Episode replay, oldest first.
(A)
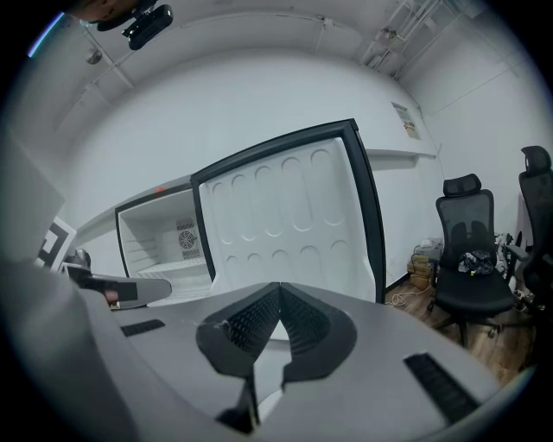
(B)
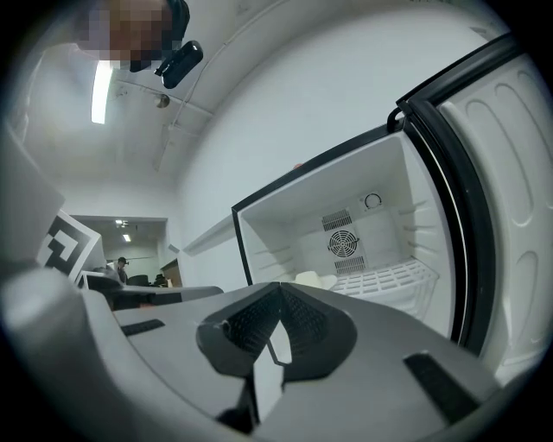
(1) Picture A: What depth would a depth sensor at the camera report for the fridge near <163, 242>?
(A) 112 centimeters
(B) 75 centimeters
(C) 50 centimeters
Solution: C
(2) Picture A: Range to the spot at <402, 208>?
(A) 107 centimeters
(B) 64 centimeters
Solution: A
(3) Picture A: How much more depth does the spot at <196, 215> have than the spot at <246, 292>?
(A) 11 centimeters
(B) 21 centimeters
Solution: B
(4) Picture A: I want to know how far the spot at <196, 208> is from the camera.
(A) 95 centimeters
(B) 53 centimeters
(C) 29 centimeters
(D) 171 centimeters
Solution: C
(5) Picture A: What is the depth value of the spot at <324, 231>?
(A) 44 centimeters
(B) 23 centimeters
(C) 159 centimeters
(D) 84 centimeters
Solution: B
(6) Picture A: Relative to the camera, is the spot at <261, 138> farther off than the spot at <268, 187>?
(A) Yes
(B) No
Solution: A
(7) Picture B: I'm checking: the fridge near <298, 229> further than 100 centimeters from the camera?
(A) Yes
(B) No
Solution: B
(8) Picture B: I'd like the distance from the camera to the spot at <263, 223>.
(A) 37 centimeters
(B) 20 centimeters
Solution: A
